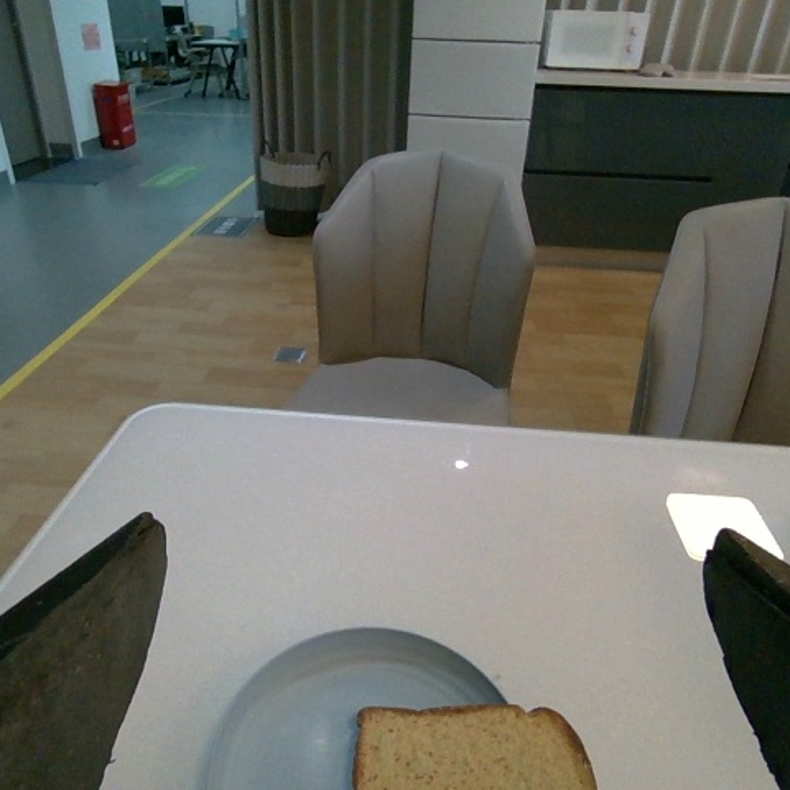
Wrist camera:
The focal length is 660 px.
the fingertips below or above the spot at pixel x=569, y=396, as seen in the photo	below
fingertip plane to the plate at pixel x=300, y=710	20.4 cm
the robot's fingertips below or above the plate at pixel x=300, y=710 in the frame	above
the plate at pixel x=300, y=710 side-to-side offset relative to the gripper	left: 5.8 cm
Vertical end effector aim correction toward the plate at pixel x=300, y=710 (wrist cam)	down
